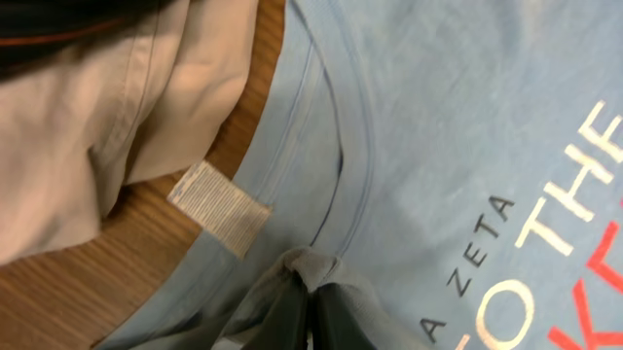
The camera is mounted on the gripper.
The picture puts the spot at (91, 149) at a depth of 10.5 cm.
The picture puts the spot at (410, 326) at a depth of 16.4 cm.
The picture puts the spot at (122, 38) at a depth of 11.9 cm.
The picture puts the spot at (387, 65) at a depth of 17.3 cm.
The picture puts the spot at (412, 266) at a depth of 16.7 cm.
